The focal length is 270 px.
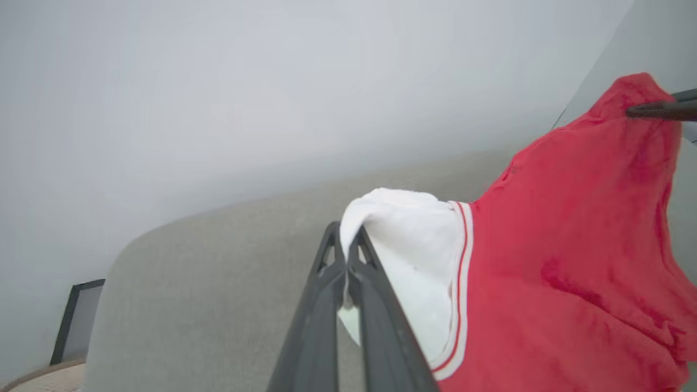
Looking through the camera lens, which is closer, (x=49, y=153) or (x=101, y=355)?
(x=101, y=355)

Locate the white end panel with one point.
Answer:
[403, 239]

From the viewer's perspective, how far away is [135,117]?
41.0 centimetres

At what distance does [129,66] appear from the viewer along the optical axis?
35.5 centimetres

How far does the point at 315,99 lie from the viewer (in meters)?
0.462

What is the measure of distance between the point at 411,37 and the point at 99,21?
41.7 cm

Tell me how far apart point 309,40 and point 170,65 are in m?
0.198

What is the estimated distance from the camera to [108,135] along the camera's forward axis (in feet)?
1.382

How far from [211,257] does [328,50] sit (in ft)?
1.129

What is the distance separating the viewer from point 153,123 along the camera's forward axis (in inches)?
16.71

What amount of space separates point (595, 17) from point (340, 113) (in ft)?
1.632

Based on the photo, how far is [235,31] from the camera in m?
0.352

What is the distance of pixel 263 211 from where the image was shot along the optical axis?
411 millimetres

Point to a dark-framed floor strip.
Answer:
(77, 321)

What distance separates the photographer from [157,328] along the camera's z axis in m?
0.310

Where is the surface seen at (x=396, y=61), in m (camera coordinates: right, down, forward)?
(0.080, -0.211, 0.443)

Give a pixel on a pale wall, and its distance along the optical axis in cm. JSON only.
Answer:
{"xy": [273, 81], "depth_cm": 41.9}

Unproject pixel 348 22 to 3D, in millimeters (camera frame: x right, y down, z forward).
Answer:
(0, -236, 376)

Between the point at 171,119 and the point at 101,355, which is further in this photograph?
the point at 171,119
